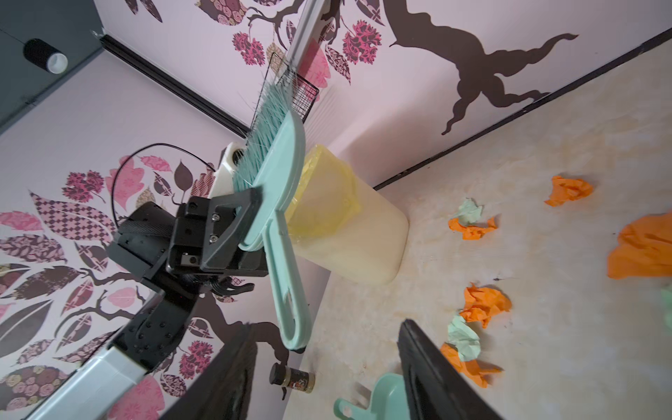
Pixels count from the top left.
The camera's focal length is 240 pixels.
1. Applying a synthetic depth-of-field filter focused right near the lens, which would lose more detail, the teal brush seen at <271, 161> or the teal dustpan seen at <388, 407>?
The teal dustpan.
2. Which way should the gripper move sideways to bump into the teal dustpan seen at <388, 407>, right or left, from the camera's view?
Right.
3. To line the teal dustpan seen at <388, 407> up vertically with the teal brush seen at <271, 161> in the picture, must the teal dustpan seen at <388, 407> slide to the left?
Yes.
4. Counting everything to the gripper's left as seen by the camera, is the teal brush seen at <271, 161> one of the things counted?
Yes.
